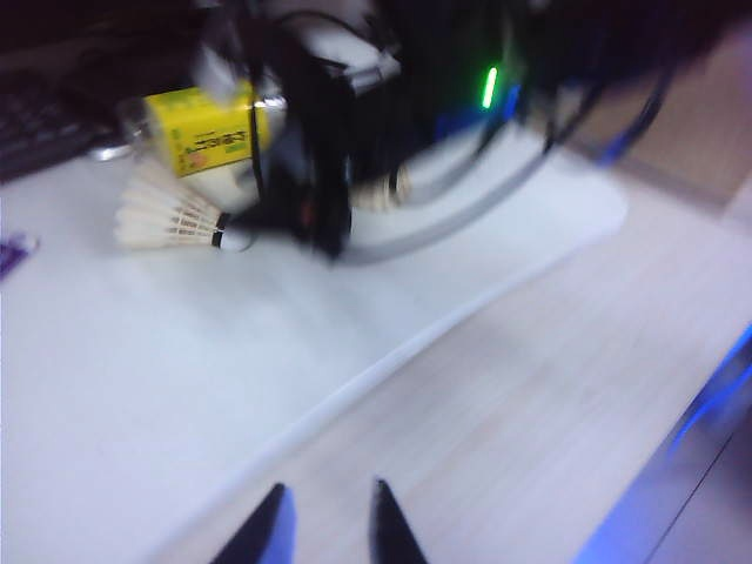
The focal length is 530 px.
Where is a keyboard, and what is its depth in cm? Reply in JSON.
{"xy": [42, 134], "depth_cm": 42.8}
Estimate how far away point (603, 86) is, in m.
0.25
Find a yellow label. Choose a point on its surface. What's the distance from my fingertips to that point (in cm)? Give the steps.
Where the fingertips would meet: pixel (334, 497), depth ≈ 9.5 cm
Yellow label: pixel (202, 135), depth ≈ 42.9 cm
Ahead = object depth - fingertip depth = 42.9 - 9.5 = 33.4 cm
Right of the fingertips ≈ -13.8 cm
Down from the fingertips ≈ -15.7 cm
Total distance = √(ahead² + right² + down²) = √(33.4² + (-13.8)² + (-15.7)²) = 39.4 cm
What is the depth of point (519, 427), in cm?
38.5
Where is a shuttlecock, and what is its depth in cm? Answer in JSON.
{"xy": [162, 214], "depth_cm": 36.8}
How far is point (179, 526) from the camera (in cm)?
27.0
